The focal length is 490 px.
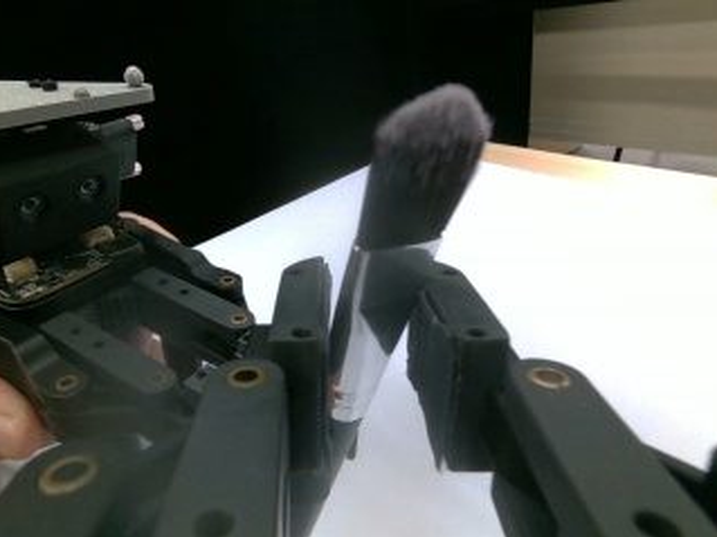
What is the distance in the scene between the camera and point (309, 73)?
983 millimetres

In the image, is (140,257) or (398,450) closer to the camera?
(140,257)

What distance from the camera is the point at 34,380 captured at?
0.113 metres

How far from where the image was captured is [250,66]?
92.2 centimetres

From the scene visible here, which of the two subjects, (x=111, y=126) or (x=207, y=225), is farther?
(x=207, y=225)

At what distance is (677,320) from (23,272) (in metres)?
0.320

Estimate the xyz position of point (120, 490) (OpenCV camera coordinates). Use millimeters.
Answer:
(-26, 24, 51)

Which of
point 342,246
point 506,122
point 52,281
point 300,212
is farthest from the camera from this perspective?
point 506,122

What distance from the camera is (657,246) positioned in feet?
1.155

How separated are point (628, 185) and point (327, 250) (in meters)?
0.291

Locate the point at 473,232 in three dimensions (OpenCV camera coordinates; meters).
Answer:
(0.095, -0.030, 0.415)

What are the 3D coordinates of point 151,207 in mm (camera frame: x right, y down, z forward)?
(-395, -116, 903)

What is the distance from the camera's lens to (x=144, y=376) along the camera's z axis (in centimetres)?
11.8

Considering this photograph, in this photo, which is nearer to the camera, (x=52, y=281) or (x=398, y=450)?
(x=52, y=281)

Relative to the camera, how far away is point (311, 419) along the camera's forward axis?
7.6 centimetres

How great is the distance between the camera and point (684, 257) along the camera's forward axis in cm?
33.5

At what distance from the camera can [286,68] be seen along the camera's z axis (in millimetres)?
958

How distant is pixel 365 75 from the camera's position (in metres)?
1.047

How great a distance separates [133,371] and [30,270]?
5.7 centimetres

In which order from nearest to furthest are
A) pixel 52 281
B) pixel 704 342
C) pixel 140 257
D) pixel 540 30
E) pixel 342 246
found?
1. pixel 52 281
2. pixel 140 257
3. pixel 704 342
4. pixel 342 246
5. pixel 540 30

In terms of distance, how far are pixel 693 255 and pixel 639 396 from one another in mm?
137

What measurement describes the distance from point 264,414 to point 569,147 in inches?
70.40

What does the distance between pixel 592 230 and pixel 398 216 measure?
1.142ft
